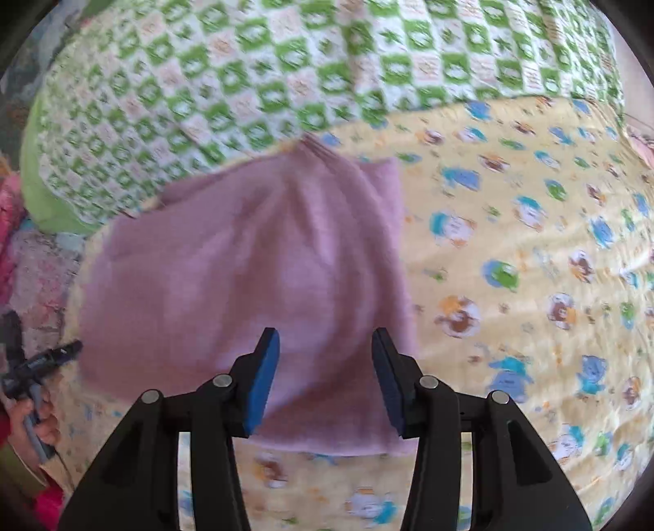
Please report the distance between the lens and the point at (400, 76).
22.7 cm
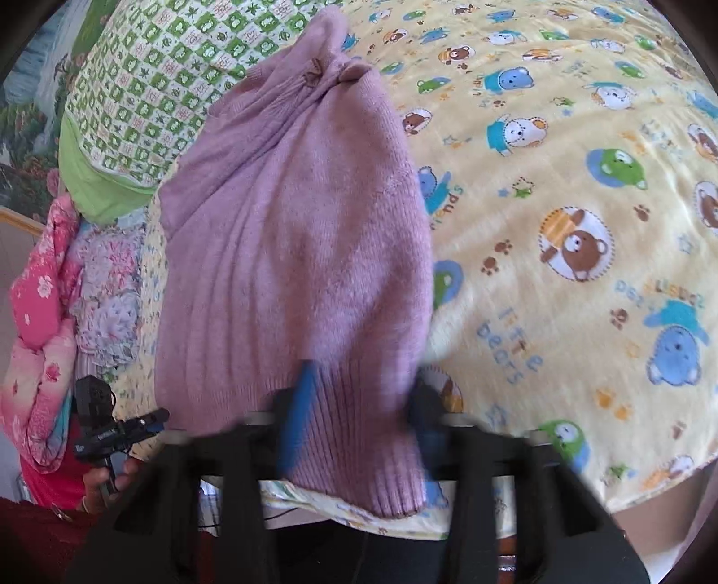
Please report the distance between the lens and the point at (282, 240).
19.6 cm
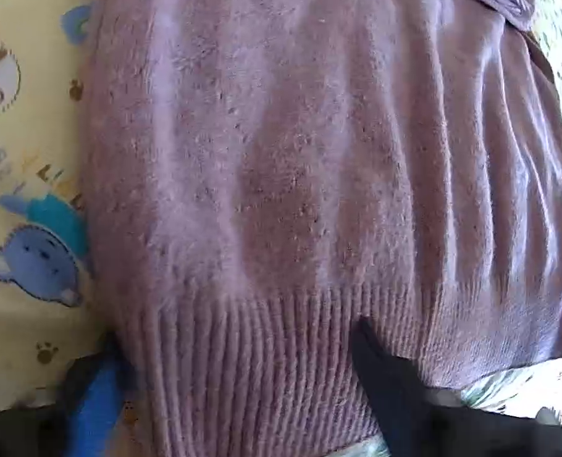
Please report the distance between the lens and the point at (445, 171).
18.9 cm
